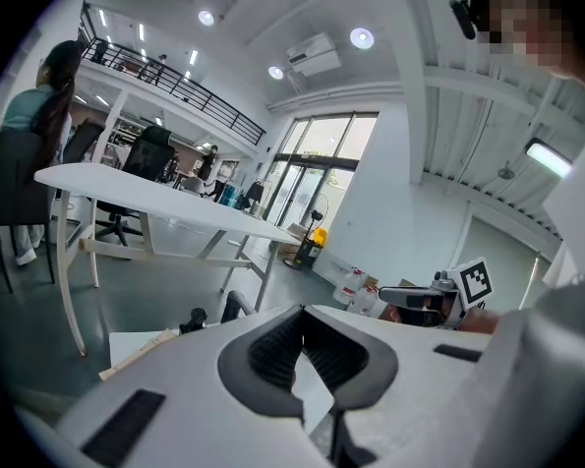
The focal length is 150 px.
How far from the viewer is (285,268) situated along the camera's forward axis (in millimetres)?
2537

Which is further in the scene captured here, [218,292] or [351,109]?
[351,109]

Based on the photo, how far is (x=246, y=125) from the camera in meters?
4.617

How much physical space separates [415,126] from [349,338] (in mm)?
2009

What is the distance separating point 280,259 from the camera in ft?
9.346

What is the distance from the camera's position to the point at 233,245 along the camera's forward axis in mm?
2373

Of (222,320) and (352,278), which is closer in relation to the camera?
(222,320)

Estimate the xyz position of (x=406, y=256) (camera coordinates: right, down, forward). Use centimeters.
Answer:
(190.7, 37.5, 209.4)

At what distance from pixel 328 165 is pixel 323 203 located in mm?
1067

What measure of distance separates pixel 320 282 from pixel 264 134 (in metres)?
5.797

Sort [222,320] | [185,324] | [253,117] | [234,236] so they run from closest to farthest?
[185,324], [222,320], [234,236], [253,117]

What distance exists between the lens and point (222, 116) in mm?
3961

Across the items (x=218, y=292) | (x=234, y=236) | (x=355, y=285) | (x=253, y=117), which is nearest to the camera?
(x=218, y=292)

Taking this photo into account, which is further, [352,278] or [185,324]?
[352,278]

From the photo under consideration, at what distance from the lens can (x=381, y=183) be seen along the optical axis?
2.543 meters

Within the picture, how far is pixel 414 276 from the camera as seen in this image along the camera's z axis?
6.409ft

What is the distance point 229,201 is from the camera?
439.6cm

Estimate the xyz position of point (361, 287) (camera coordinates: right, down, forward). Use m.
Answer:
(1.041, 0.821, 2.055)

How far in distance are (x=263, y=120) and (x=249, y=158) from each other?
163.2cm

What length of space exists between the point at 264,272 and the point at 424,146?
2250mm

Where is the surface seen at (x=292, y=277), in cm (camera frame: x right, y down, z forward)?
(-0.3, 70.0, 231.3)

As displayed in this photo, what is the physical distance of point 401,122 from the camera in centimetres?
236.0

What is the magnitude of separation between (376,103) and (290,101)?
2.852 metres
